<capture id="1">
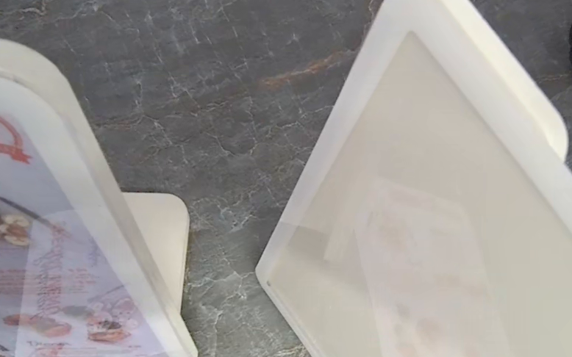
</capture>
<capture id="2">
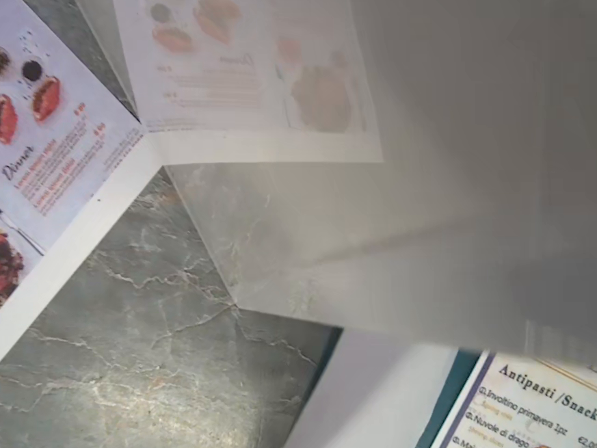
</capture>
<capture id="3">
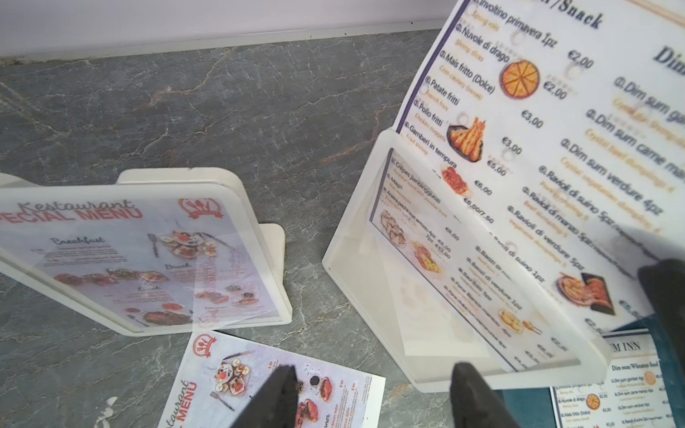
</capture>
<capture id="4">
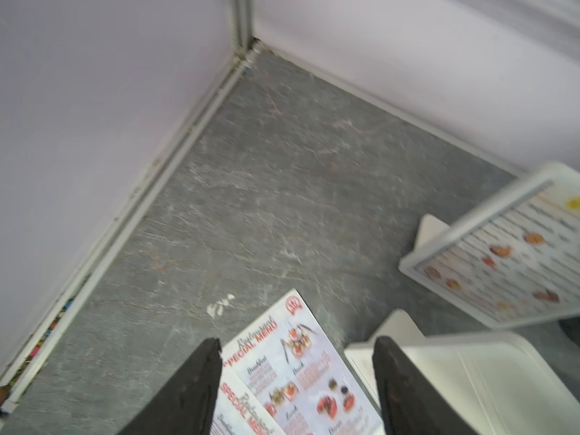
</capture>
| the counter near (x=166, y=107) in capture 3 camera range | 42.4 cm. |
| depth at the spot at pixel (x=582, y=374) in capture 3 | 14.8 cm. |
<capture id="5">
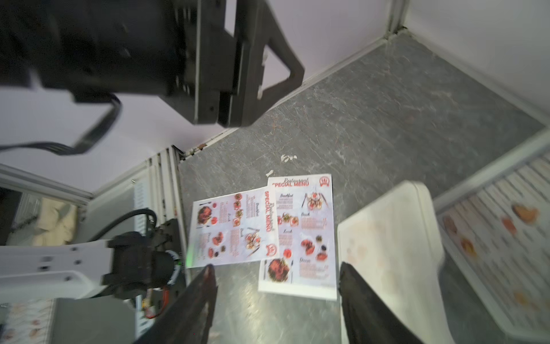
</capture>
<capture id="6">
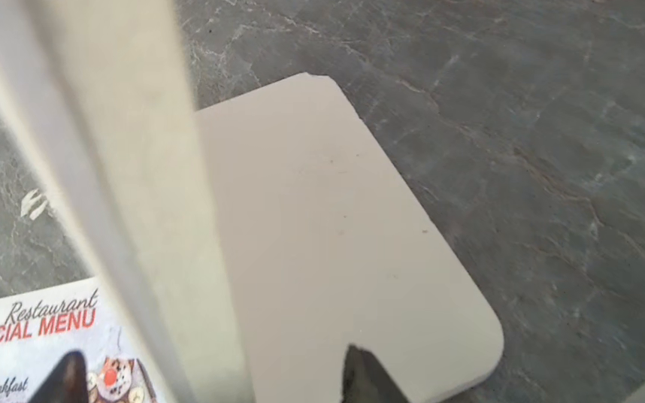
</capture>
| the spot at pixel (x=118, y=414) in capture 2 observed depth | 21.4 cm. |
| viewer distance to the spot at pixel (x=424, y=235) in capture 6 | 22.0 cm. |
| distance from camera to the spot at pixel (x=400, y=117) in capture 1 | 15.1 cm. |
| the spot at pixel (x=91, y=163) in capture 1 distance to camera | 14.4 cm. |
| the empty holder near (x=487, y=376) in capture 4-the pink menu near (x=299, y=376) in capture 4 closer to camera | The empty holder. |
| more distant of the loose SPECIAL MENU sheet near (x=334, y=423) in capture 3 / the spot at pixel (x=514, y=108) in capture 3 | The loose SPECIAL MENU sheet near (x=334, y=423) in capture 3. |
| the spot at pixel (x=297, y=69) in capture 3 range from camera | 44.8 cm. |
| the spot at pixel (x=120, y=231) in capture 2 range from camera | 21.6 cm. |
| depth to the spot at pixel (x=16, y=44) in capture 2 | 21.7 cm. |
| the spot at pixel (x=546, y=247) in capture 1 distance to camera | 12.2 cm. |
